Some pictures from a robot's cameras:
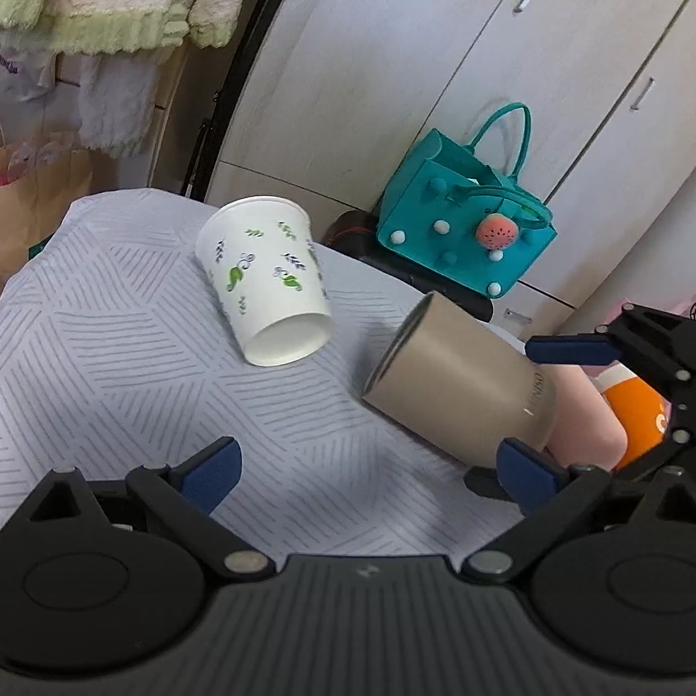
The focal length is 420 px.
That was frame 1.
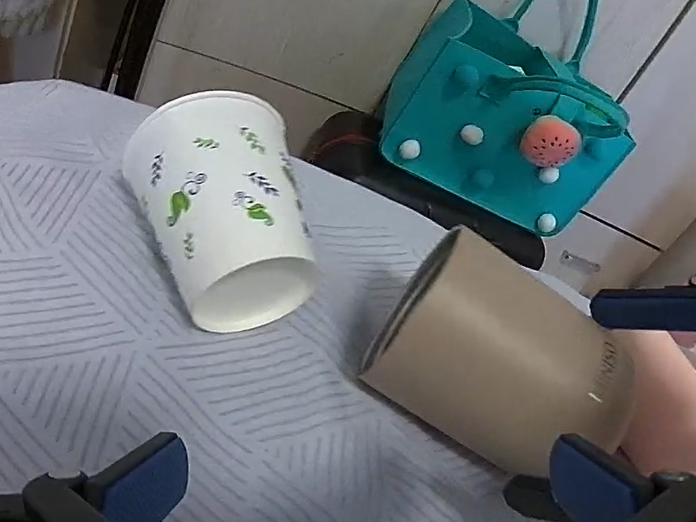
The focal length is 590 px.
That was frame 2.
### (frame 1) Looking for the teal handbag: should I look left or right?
right

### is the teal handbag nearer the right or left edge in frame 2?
right

